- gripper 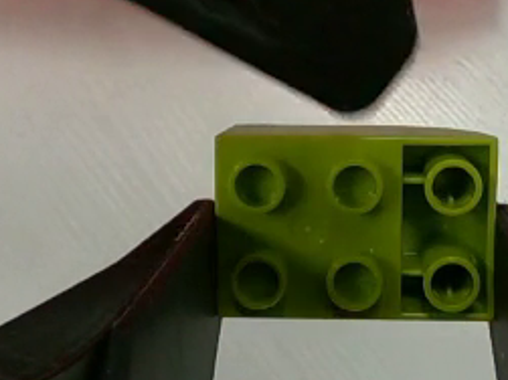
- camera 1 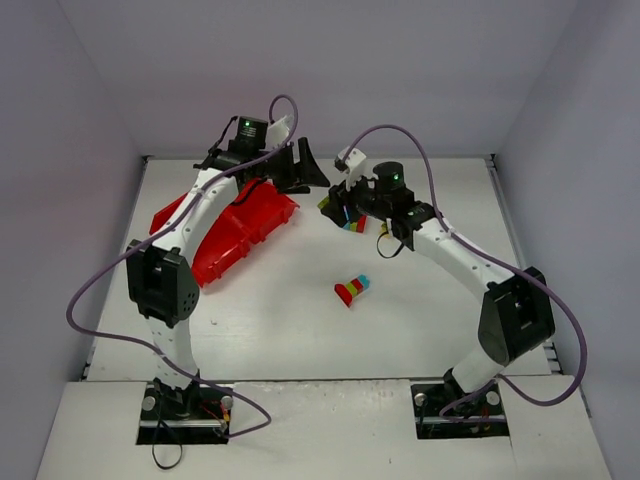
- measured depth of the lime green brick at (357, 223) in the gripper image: 5 inches
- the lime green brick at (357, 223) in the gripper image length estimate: 2 inches
